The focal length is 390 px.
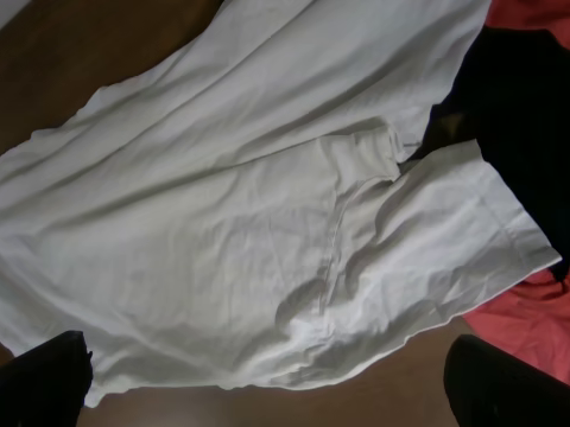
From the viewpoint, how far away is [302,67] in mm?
347

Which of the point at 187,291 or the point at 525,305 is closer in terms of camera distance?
the point at 525,305

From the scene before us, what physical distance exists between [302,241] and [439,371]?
0.591 ft

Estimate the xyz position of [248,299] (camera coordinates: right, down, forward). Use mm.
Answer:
(-38, 89, 400)

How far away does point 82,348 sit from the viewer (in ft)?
0.296

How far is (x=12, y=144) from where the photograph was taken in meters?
0.435

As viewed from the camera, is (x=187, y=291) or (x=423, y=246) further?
(x=187, y=291)

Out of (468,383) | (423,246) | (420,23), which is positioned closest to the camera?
(468,383)

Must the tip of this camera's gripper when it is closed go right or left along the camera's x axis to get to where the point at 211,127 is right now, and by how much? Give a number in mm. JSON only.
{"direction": "left", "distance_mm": 68}

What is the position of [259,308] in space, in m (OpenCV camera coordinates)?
(-0.027, 0.099, 0.399)

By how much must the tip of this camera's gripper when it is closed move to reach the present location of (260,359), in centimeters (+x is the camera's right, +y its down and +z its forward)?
(-2.1, 12.0, 30.9)

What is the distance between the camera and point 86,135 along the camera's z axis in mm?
413

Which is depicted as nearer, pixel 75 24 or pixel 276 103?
pixel 276 103

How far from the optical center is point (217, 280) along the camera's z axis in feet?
1.322

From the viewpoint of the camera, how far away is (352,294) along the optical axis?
376 millimetres

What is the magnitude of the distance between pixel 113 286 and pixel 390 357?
30.8cm

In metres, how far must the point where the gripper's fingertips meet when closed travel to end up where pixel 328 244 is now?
0.285

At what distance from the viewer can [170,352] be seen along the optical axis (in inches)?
16.69

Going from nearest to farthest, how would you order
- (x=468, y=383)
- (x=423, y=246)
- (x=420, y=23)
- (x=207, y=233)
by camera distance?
1. (x=468, y=383)
2. (x=420, y=23)
3. (x=423, y=246)
4. (x=207, y=233)

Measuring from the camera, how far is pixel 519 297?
0.331m

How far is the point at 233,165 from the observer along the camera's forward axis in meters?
0.380

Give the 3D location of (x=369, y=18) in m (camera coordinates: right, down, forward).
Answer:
(0.071, -0.165, 0.327)

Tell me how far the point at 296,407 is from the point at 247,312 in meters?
0.114

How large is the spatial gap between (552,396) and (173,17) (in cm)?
41.3

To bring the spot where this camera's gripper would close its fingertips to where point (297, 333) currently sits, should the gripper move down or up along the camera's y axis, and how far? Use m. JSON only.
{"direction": "down", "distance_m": 0.088}

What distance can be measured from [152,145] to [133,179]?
44mm

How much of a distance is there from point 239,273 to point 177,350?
118mm
